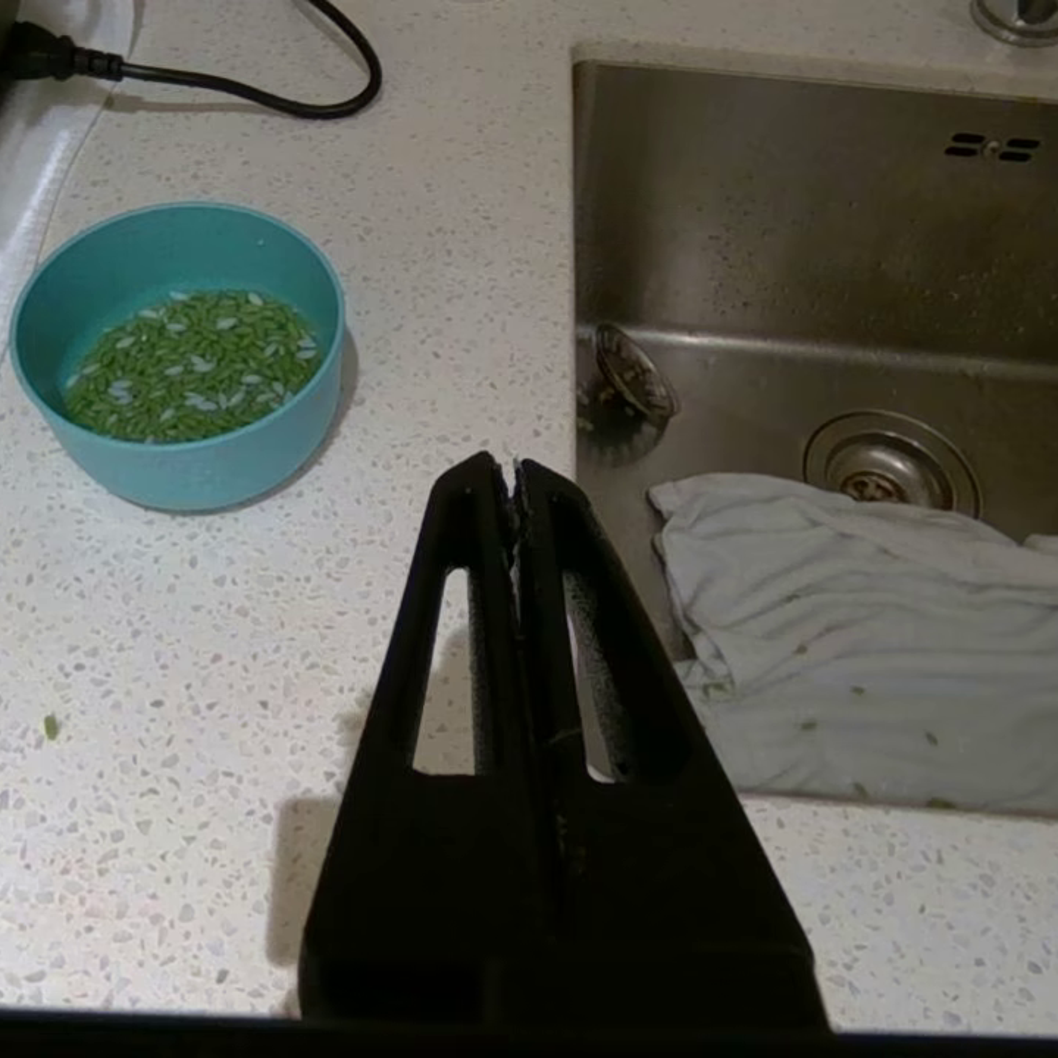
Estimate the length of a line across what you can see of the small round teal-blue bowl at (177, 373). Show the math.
Real size ≈ 11.4 cm
Edges: (177, 203), (177, 510)
Size in the image = 510 − 203 = 307 px
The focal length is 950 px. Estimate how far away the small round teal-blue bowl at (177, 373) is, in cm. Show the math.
Distance = focal length × real size / size in the image = 950 × 11.4 / 307 = 35.3 cm
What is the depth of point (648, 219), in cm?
57.6
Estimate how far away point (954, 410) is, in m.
0.64
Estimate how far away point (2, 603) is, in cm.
32.8
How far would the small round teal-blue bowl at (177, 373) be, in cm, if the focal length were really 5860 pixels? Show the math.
Distance = focal length × real size / size in the image = 5860 × 11.4 / 307 = 217.6 cm
